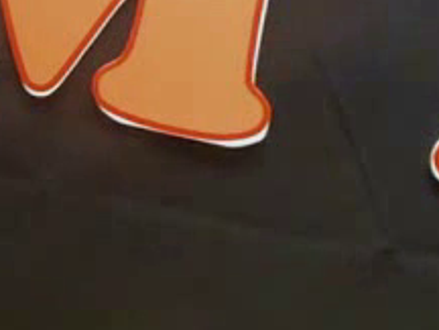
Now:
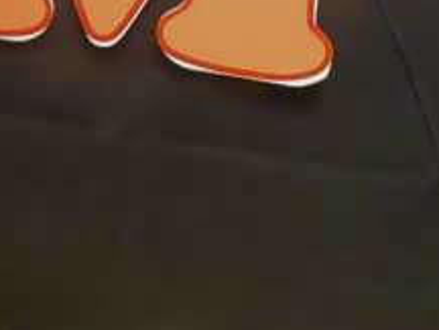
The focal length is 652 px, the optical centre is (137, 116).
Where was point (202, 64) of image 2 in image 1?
[136, 119]
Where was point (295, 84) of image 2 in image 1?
[231, 144]
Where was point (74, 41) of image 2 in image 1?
[11, 89]
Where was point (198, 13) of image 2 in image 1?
[134, 67]
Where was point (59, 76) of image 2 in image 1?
out of view
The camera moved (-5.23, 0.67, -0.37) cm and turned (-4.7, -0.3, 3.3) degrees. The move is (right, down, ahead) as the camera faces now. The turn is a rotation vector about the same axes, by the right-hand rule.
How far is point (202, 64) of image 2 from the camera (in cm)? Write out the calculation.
Match in image 1: (136, 119)
Lens distortion: too large to triangulate
Depth by eye ≈ 52.4 cm
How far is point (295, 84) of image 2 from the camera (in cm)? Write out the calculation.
Match in image 1: (231, 144)
Lens distortion: too large to triangulate
Depth by eye ≈ 52.1 cm
